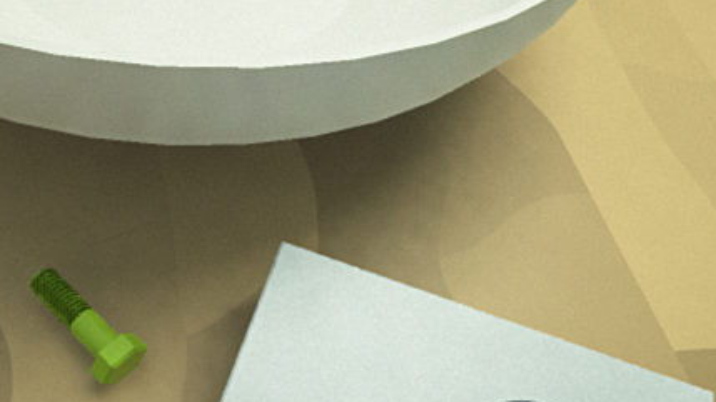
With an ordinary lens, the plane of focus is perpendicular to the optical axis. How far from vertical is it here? 55 deg
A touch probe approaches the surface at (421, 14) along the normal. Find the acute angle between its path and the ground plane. 59 deg
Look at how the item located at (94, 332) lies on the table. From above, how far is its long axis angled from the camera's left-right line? 41 deg
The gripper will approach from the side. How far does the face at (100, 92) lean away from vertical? 3 deg
